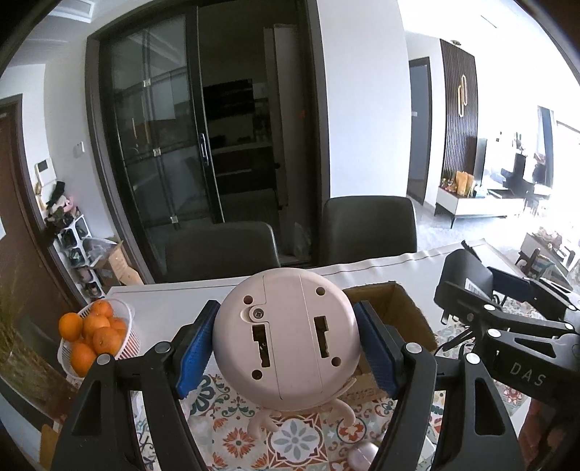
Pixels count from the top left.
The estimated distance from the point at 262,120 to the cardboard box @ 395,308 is 3.140 metres.
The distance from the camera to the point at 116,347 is 0.314 metres.
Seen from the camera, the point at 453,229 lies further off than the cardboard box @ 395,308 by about 1.760 metres.
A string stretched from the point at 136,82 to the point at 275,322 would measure 1.686 metres.
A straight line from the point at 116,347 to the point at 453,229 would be 2.941 metres long.
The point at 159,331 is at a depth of 0.458 metres.
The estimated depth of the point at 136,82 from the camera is 0.901 metres.
